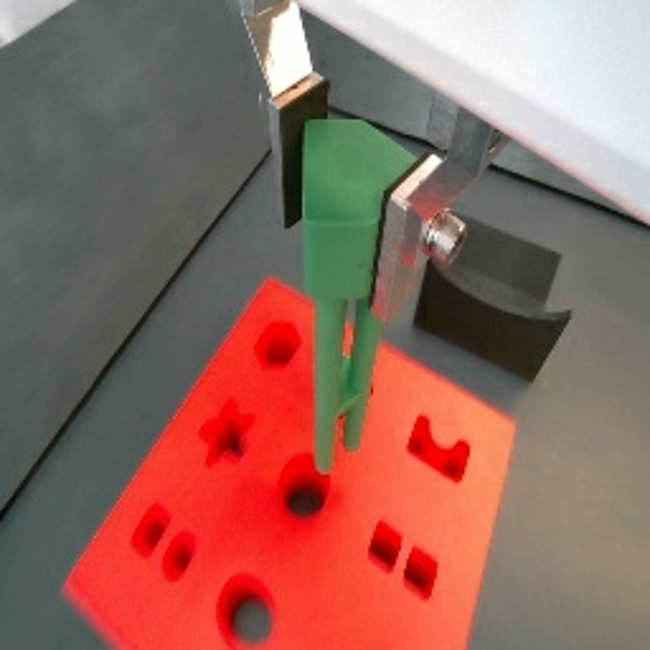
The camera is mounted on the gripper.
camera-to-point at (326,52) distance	65.7 centimetres
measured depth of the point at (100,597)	24.4 centimetres
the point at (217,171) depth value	47.8 centimetres
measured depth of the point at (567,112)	6.2 centimetres
